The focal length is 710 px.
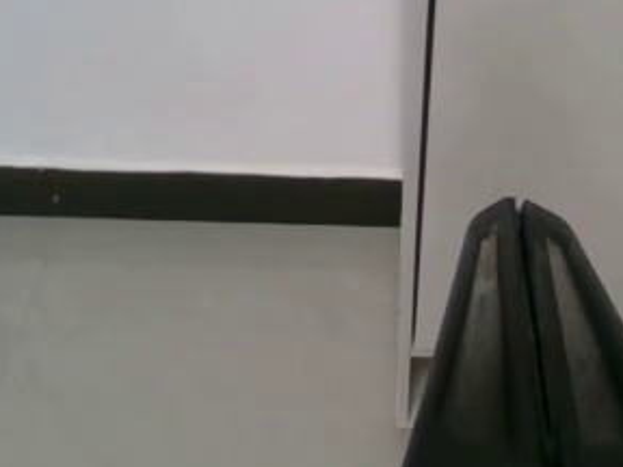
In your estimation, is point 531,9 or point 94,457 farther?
point 94,457

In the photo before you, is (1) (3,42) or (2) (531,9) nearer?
(2) (531,9)

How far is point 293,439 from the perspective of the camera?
0.480m

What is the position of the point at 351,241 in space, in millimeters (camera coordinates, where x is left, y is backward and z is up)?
(-34, -563, -6)

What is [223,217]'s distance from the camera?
0.574 m

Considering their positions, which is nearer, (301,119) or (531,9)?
(531,9)

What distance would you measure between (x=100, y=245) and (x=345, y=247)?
0.617 ft

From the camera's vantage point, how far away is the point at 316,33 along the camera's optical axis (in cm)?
46.6

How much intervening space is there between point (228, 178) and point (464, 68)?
0.321 m

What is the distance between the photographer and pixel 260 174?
55.0cm

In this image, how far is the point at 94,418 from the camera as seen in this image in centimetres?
50.2

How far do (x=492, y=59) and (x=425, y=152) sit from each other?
0.050 meters

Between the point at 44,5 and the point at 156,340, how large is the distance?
9.11 inches

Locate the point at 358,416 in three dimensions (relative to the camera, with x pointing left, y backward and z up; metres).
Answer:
(-0.033, -0.486, -0.127)

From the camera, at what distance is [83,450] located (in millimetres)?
490

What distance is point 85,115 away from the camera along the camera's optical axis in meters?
0.533

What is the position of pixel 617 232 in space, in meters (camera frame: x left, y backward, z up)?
(-0.142, -0.306, 0.001)

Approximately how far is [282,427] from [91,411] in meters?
0.128

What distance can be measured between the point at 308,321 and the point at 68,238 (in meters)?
0.203

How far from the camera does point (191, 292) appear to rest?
553mm

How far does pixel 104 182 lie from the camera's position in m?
0.565
